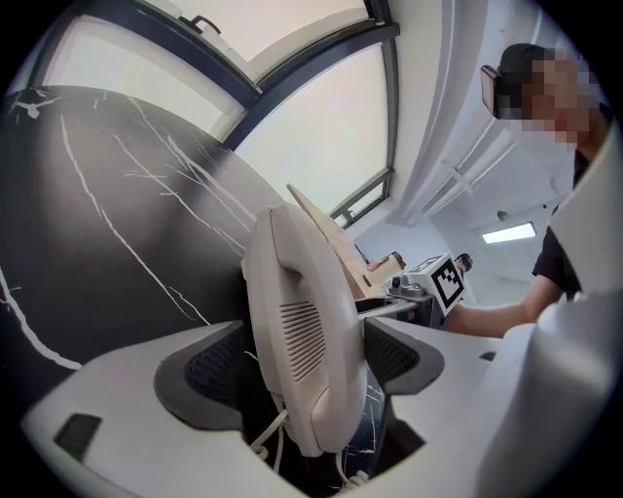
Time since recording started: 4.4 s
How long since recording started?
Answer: It has been 4.4 s since recording started.
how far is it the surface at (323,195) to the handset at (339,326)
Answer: 162.1 centimeters.
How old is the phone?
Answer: I can't tell its age from the photo.
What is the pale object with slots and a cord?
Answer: It is a corded telephone.
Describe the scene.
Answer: A gripper is around a pale telephone over a black surface with white vein-like lines. A person in dark clothes and a cap stands to the right, with their face blurred out. Behind are dark-framed windows and a white ceiling with a lit lamp.
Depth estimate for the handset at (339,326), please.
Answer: 7.5 centimeters.
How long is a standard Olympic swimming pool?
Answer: A standard Olympic swimming pool is 50 metres long.
